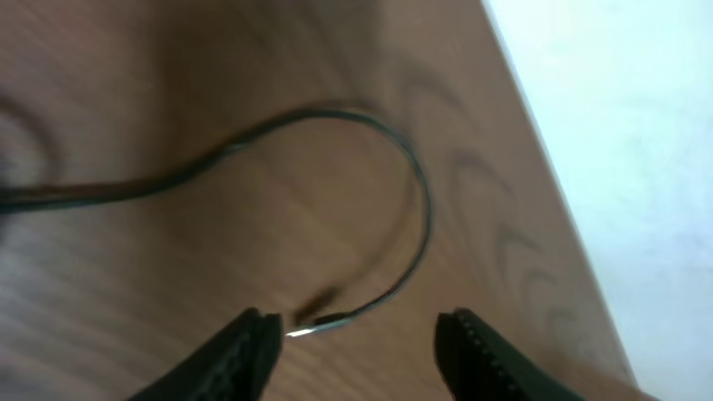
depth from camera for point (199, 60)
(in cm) 16.8 centimetres
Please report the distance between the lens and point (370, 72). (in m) 0.226 metres
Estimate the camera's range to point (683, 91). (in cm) 24.4 centimetres
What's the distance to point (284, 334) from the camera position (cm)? 22.8 centimetres
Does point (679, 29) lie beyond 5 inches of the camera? yes
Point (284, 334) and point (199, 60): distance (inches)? 6.5 inches
